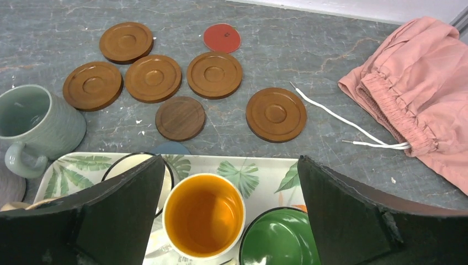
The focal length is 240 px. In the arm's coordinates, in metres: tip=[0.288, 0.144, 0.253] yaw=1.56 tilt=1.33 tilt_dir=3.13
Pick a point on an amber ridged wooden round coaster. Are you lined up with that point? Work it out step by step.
Amber ridged wooden round coaster: at (275, 112)
Where the gripper would land if lowered straight down: (231, 209)
Offset right in the image: about 0.080 m
Offset up in the image: about 0.173 m
Image right, in the arm's axes = (cos(yaw), sin(yaw)) = (cos(1.56), sin(1.56)) = (0.011, 1.000)
Image up, in the arm's axes = (-sin(yaw), cos(yaw)) = (-1.000, 0.011)
Move = offset right * image right + offset up * image up = 0.080 * (0.011, 1.000) + 0.173 * (-1.000, 0.011) = (-0.172, 0.082) m
New position = tip + move = (0.288, 0.144) + (-0.172, 0.082) = (0.116, 0.226) m
Distance to move = sqrt((-0.172)^2 + 0.082^2) = 0.191 m
Lined up (within 0.02 m)? 0.191 >= 0.02, so no
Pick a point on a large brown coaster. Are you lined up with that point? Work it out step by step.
Large brown coaster: at (215, 68)
Where the gripper would land if lowered straight down: (231, 209)
Offset right in the image: about -0.033 m
Offset up in the image: about 0.272 m
Image right, in the arm's axes = (cos(yaw), sin(yaw)) = (cos(1.56), sin(1.56)) = (0.011, 1.000)
Image up, in the arm's axes = (-sin(yaw), cos(yaw)) = (-1.000, 0.011)
Move = offset right * image right + offset up * image up = -0.033 * (0.011, 1.000) + 0.272 * (-1.000, 0.011) = (-0.272, -0.030) m
New position = tip + move = (0.288, 0.144) + (-0.272, -0.030) = (0.016, 0.114) m
Distance to move = sqrt((-0.272)^2 + (-0.030)^2) = 0.274 m
Lined up (within 0.02 m)? 0.274 >= 0.02, so no
